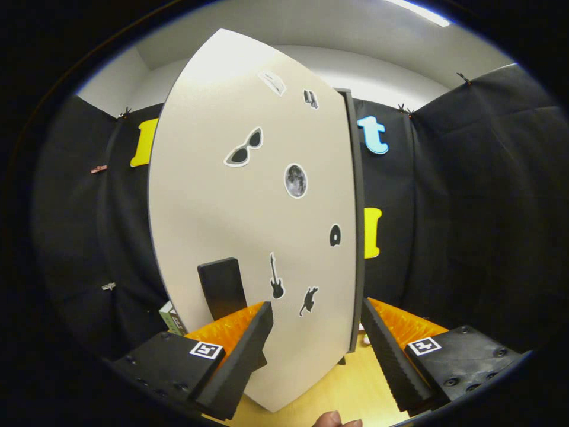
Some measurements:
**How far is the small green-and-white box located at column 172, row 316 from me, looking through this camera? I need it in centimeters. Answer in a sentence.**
The small green-and-white box located at column 172, row 316 is at a depth of 45.3 cm.

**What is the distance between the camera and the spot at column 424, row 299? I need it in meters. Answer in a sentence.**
Seen from the camera, the spot at column 424, row 299 lies at a depth of 0.907 m.

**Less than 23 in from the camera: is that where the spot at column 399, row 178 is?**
no

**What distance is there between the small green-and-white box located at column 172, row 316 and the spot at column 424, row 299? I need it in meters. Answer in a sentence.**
The direct distance between the small green-and-white box located at column 172, row 316 and the spot at column 424, row 299 works out to 1.372 m.

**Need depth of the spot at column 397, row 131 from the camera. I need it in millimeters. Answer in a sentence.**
The estimated depth of the spot at column 397, row 131 from the camera is 1073 mm.

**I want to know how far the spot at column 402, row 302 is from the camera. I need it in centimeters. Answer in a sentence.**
From the viewpoint of this photo, the spot at column 402, row 302 is 107.8 cm away.

